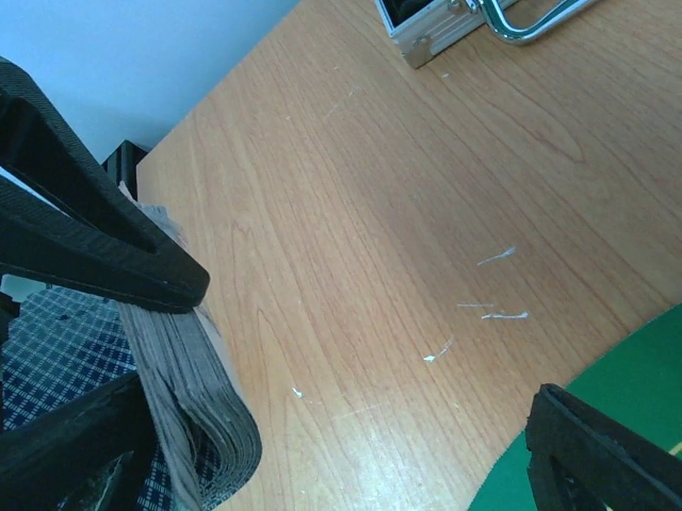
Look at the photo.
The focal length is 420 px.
Judging by depth only, is the spot at pixel [607, 283] nearer to the viewer than the spot at pixel [131, 213]?
A. Yes
B. No
Answer: B.
Judging by depth only, is the spot at pixel [594, 235] nearer to the viewer than the spot at pixel [179, 398]?
A. Yes
B. No
Answer: B.
Judging by depth only, is the spot at pixel [126, 485] nearer to the viewer than the spot at pixel [422, 193]?
A. No
B. Yes
Answer: B.
Range to the spot at pixel [340, 205]?
A. 0.275 m
B. 0.420 m
C. 0.180 m
Answer: A.
